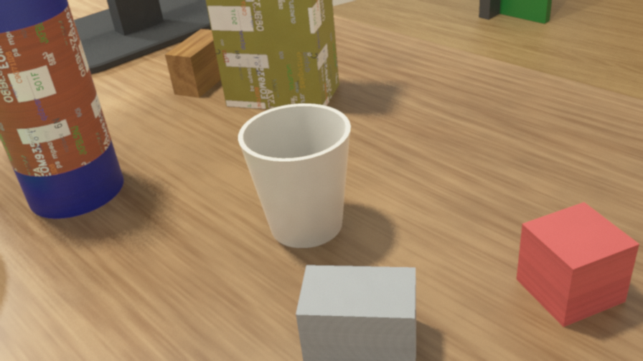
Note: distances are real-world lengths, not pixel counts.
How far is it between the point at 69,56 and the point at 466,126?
0.322 metres

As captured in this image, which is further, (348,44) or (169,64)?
(348,44)

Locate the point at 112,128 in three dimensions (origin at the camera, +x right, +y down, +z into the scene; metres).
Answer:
(-0.198, -0.049, 0.619)

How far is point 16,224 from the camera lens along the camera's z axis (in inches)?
19.83

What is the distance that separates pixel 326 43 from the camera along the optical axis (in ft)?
1.966

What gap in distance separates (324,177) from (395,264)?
0.075 meters

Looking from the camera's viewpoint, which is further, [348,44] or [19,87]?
[348,44]

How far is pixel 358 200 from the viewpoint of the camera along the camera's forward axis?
1.606ft

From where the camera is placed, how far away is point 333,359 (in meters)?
0.359

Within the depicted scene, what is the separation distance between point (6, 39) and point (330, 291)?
26.7 cm

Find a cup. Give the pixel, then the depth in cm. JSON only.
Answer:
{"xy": [302, 182], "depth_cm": 40.9}

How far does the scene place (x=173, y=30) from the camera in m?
0.792

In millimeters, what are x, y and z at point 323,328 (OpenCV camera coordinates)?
(1, 78, 345)

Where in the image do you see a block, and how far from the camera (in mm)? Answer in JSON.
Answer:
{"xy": [194, 65], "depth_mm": 639}

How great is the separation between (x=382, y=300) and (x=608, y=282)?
5.15 inches

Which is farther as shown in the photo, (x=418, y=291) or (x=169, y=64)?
(x=169, y=64)

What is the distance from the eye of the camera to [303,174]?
15.94 inches

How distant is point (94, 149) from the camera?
0.493 m

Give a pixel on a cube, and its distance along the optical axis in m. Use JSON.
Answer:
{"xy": [575, 263], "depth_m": 0.351}

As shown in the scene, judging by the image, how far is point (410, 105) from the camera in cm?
60.4
